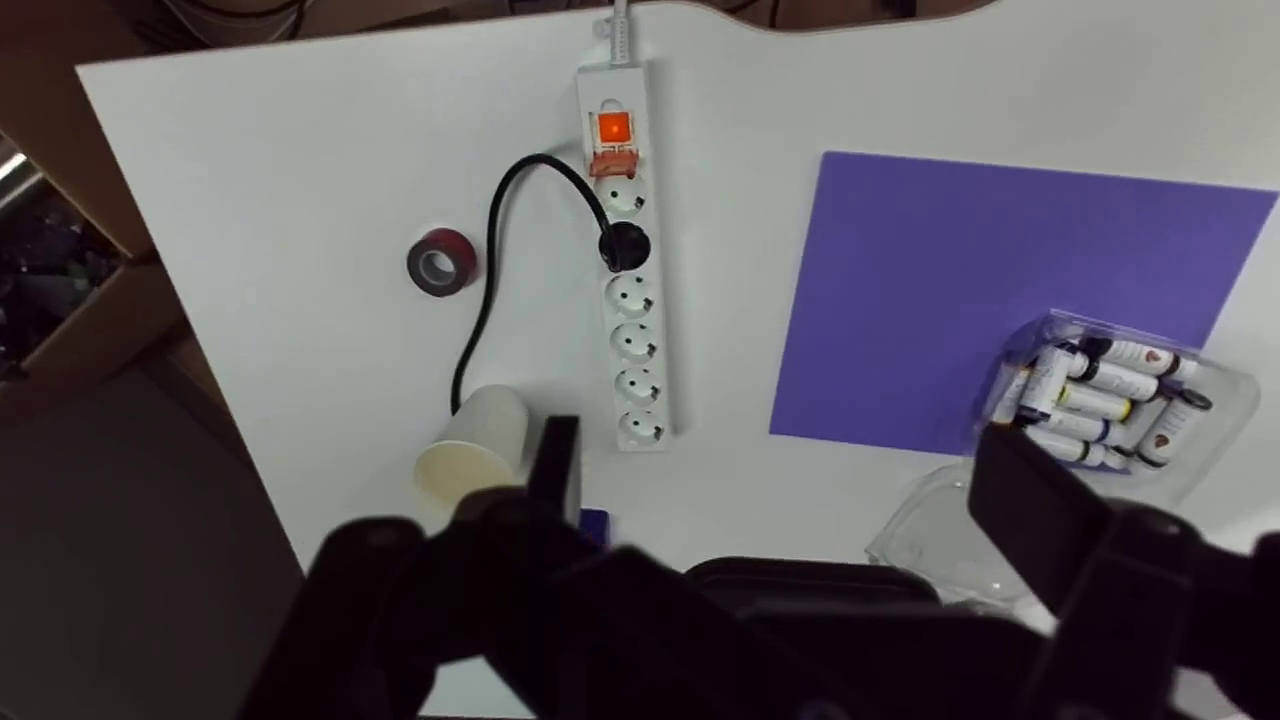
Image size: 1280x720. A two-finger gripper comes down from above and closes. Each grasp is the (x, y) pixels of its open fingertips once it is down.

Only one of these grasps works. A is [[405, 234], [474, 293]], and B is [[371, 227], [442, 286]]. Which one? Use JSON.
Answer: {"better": "A", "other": "finger_hits_object"}

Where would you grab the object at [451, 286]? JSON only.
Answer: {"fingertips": [[410, 230], [478, 288]]}

